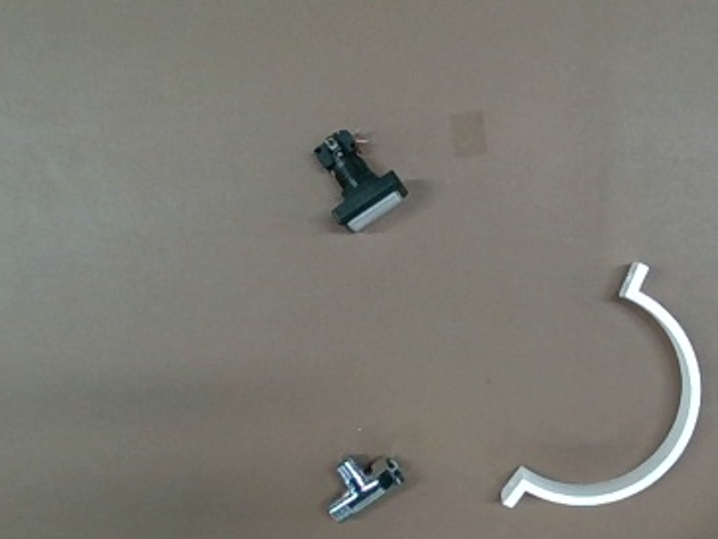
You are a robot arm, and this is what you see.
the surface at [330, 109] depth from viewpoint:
0.55 meters
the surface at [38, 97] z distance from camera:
0.58 meters
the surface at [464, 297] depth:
0.54 meters
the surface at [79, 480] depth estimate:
0.58 meters
